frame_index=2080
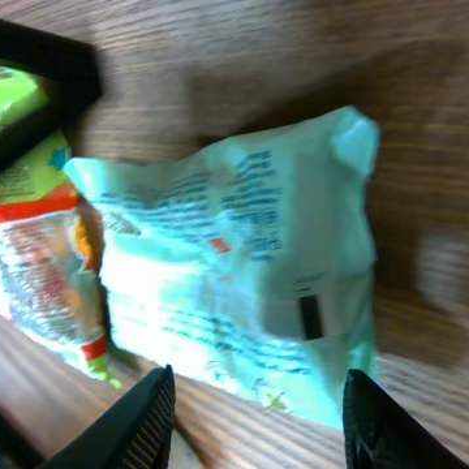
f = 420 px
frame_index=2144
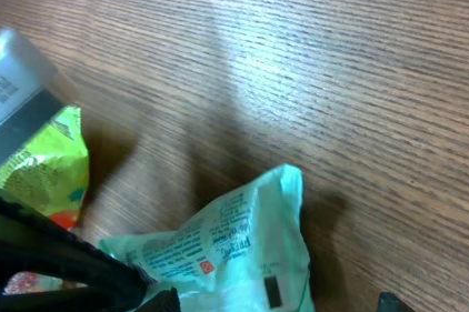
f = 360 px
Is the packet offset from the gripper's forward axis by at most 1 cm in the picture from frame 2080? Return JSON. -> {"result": false}
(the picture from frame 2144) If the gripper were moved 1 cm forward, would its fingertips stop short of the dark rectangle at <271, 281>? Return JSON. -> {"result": true}
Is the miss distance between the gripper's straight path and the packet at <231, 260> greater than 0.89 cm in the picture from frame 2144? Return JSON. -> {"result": true}
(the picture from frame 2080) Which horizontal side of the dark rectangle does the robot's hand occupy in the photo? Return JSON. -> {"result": "left"}
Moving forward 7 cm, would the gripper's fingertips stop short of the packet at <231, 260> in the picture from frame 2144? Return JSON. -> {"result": false}
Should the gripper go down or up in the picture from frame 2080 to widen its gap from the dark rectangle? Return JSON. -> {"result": "down"}
